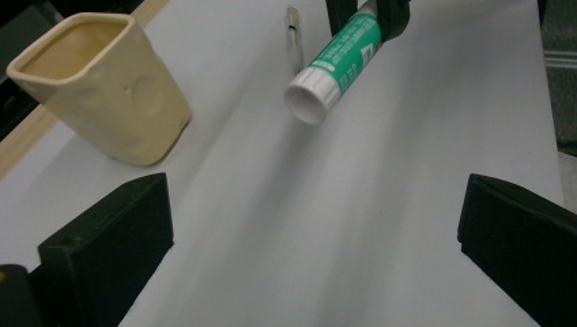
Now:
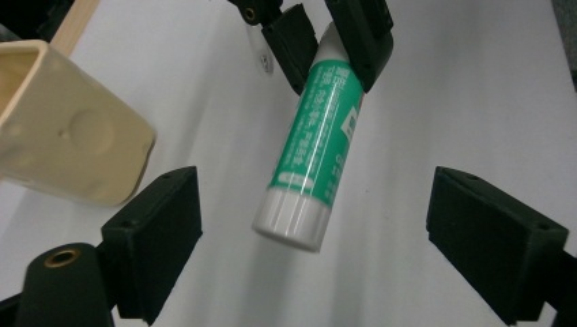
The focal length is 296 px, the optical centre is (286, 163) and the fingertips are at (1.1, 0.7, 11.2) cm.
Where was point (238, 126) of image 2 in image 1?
[265, 121]
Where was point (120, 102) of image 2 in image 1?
[172, 80]
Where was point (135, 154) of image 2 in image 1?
[173, 126]
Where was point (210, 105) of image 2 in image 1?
[244, 101]
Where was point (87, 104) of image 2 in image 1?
[150, 72]
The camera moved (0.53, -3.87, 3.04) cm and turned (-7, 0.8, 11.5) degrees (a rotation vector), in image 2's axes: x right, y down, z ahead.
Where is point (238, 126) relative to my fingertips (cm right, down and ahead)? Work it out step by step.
Match in image 1: (265, 121)
Lens distortion: small
Without the rotation = (265, 121) rotated by (7, -0.8, -11.5) degrees = (248, 89)
Shift in y = 89 − 126 = -37 px
Pixels from centre = 89 − 163 = -74 px
Depth = (focal length × move down − pixels from centre × move ahead) ÷ shift = (296 × (-3.87) − (-74) × 3.04) ÷ (-37) = (-1145.52 − (-224.96)) ÷ (-37) = -920.56 ÷ (-37) = 24.9 cm
Right of the camera = (x − centre x) × depth ÷ focal length = (238 − 286) × 24.9 ÷ 296 = -4.0 cm
Down from the camera = (y − centre y) × depth ÷ focal length = (126 − 163) × 24.9 ÷ 296 = -3.1 cm
Offset = (right, down, depth) − fingertips = (-4.0, -3.1, 24.9) − (1.1, 0.7, 11.2) = (-5.1, -3.8, 13.7) cm
Between the fingers? no
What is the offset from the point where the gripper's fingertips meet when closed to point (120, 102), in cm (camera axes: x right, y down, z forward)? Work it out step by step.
Match in image 1: (172, 80)
Lens distortion: small
Without the rotation = (172, 80) rotated by (7, -0.8, -11.5) degrees = (144, 65)
Shift in y = 65 − 102 = -37 px
Pixels from centre = 65 − 163 = -98 px
Depth = (focal length × move down − pixels from centre × move ahead) ÷ shift = (296 × (-3.87) − (-98) × 3.04) ÷ (-37) = (-1145.52 − (-297.92)) ÷ (-37) = -847.6 ÷ (-37) = 22.9 cm
Right of the camera ≈ -13.0 cm
Down from the camera ≈ -4.7 cm
Offset = (right, down, depth) − fingertips = (-13.0, -4.7, 22.9) − (1.1, 0.7, 11.2) = (-14.1, -5.4, 11.7) cm
Between the fingers? no
